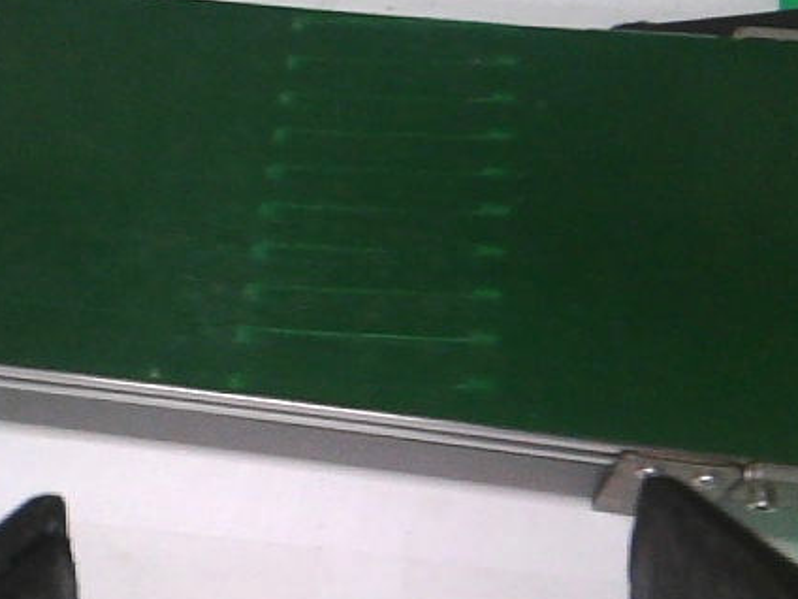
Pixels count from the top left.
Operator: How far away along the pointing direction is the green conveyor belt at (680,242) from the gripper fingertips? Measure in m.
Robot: ~0.185 m
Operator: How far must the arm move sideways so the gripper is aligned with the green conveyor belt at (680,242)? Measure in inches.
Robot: right 4.0 in
